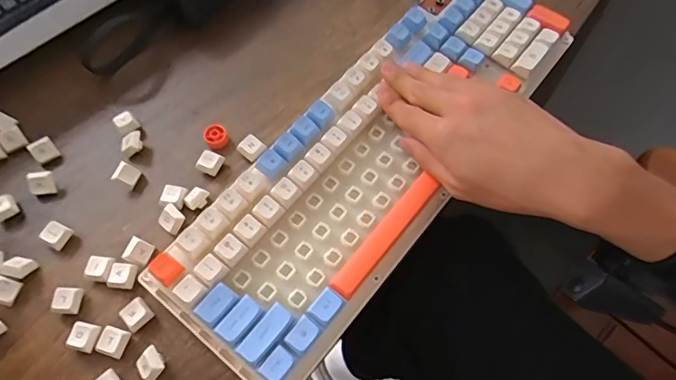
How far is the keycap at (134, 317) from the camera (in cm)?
32.7
